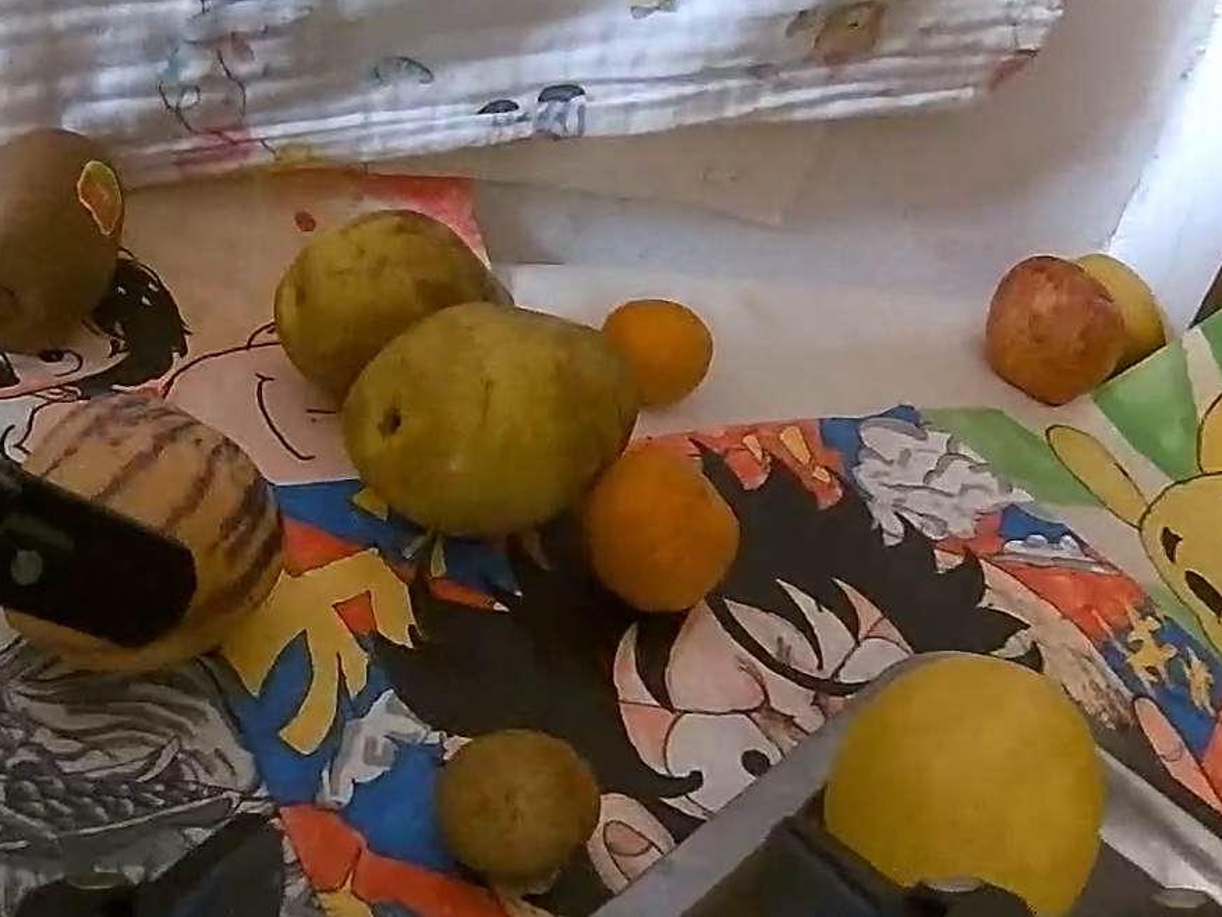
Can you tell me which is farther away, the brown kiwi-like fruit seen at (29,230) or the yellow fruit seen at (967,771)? The brown kiwi-like fruit
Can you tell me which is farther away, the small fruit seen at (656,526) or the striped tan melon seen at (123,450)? The small fruit
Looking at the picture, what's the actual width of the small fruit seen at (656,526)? Roughly 0.036 meters
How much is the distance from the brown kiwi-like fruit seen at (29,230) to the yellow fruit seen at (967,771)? Roughly 0.247 meters
